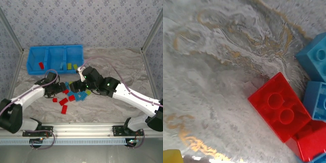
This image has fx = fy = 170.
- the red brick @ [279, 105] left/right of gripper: Right.
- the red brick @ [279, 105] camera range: 12.7 cm.
